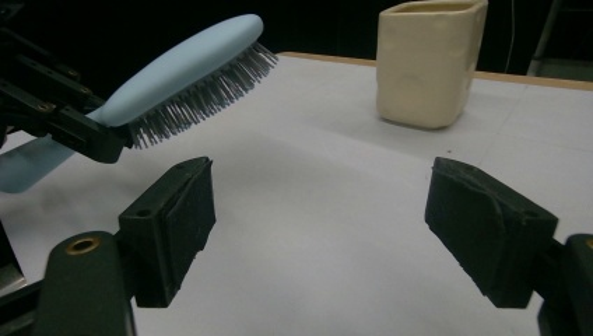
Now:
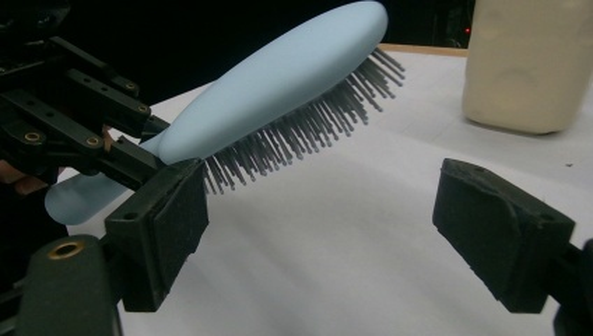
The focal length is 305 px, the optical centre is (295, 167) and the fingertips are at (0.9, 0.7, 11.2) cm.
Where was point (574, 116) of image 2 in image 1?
[455, 114]
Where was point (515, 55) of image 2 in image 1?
[408, 64]
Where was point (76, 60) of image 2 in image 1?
[23, 48]
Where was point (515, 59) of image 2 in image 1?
[409, 67]
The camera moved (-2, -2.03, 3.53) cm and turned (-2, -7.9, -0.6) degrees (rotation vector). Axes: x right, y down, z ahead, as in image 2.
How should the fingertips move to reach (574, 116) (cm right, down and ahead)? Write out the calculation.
In image 1: (455, 114)
Lens distortion: small
With the camera's turn undone = (455, 114) rotated by (2, 7.9, 0.6) degrees = (515, 100)
Parallax in x = 515 − 574 = -59 px
Pixels from centre = 515 − 295 = 220 px
Depth = (focal length × move right − pixels from centre × move ahead) / parallax = (305 × (-2) − 220 × 3.53) / (-59) = (-610 − 776.6) / (-59) = -1386.6 / (-59) = 23.5 cm
Right of the camera = (x − centre x) × depth / focal length = (574 − 295) × 23.5 / 305 = 21.5 cm
Down from the camera = (y − centre y) × depth / focal length = (116 − 167) × 23.5 / 305 = -3.9 cm
From the fingertips = (right, down, depth) − fingertips = (21.5, -3.9, 23.5) − (0.9, 0.7, 11.2) = (20.6, -4.6, 12.3) cm
Is that point where the fingertips would close? no
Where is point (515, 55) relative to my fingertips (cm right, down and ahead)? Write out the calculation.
In image 1: (408, 64)
Lens distortion: small
With the camera's turn undone = (408, 64) rotated by (2, 7.9, 0.6) degrees = (462, 46)
Parallax in x = 462 − 515 = -53 px
Pixels from centre = 462 − 295 = 167 px
Depth = (focal length × move right − pixels from centre × move ahead) / parallax = (305 × (-2) − 167 × 3.53) / (-53) = (-610 − 589.51) / (-53) = -1199.51 / (-53) = 22.6 cm
Right of the camera = (x − centre x) × depth / focal length = (515 − 295) × 22.6 / 305 = 16.3 cm
Down from the camera = (y − centre y) × depth / focal length = (55 − 167) × 22.6 / 305 = -8.3 cm
From the fingertips = (right, down, depth) − fingertips = (16.3, -8.3, 22.6) − (0.9, 0.7, 11.2) = (15.4, -9.0, 11.4) cm
Is that point where the fingertips would close? no
